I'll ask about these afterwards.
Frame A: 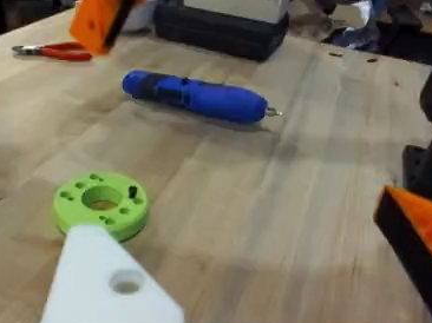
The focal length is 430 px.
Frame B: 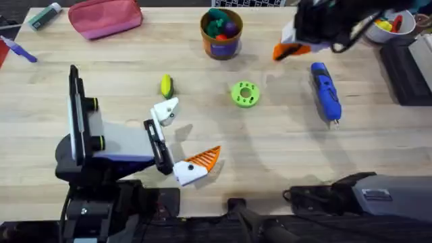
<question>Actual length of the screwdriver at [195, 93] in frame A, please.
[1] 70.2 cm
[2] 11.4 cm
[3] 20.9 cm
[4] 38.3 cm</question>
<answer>[3]</answer>
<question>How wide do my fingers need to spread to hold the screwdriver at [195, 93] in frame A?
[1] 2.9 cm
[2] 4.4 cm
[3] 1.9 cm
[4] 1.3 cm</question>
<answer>[2]</answer>
